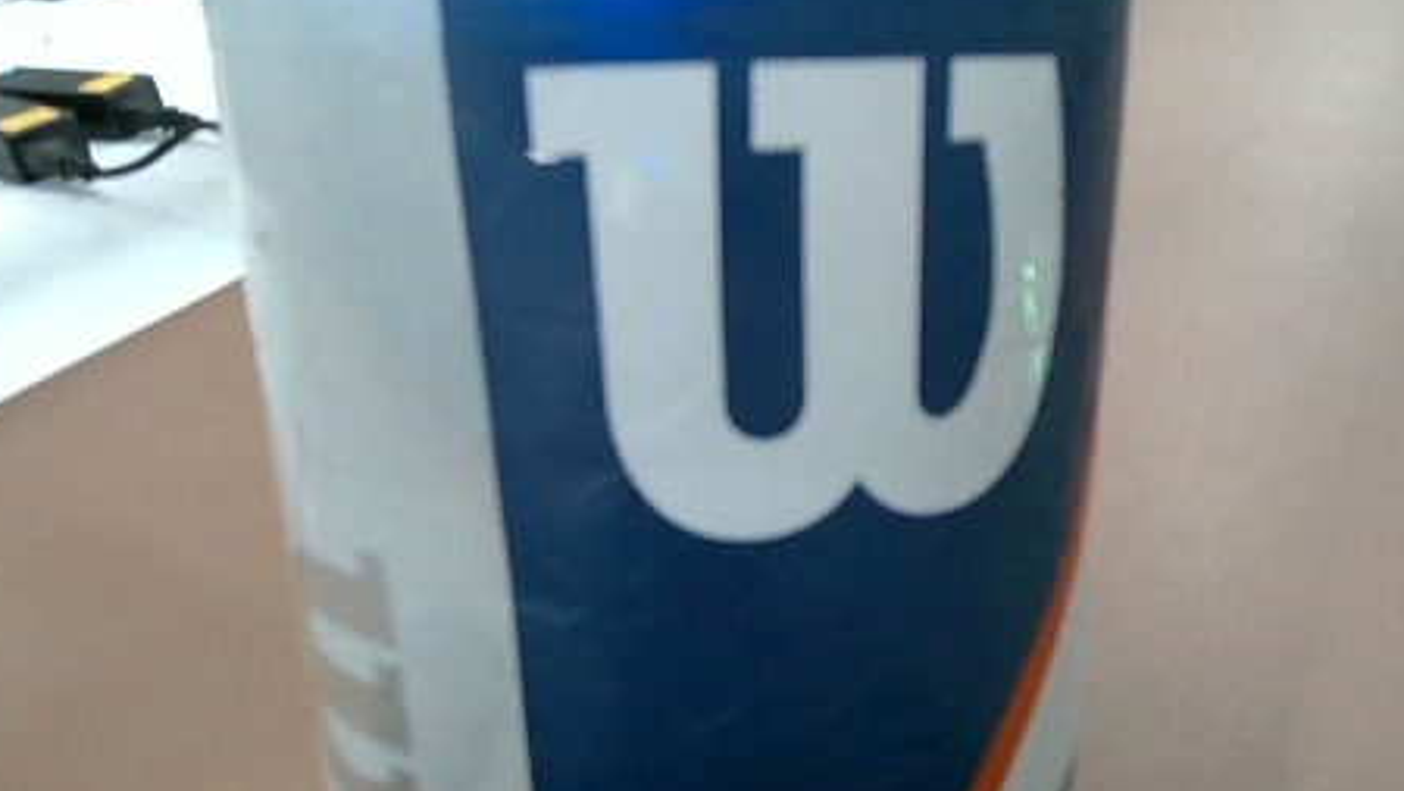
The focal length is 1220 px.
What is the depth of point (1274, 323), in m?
0.506
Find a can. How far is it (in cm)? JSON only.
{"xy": [667, 23], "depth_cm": 6.7}
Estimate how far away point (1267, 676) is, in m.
0.339
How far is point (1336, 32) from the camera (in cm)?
84.8
